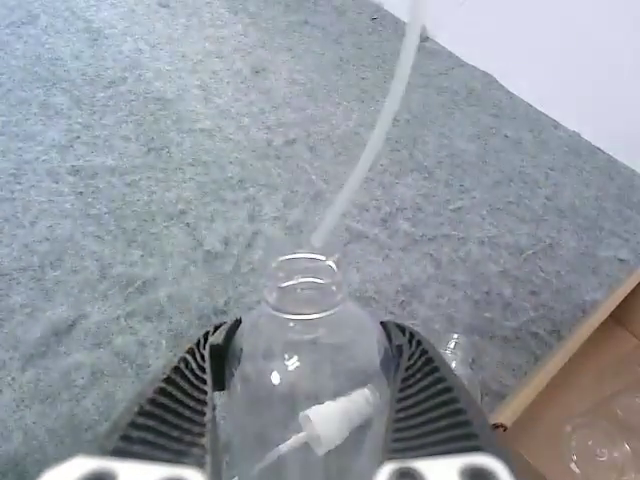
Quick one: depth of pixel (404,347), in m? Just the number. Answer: 0.112
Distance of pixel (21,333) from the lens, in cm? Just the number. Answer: 23.4
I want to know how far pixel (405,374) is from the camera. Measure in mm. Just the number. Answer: 102
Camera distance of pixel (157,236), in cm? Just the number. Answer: 27.6
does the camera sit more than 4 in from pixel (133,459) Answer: No.
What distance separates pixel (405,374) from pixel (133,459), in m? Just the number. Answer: 0.057
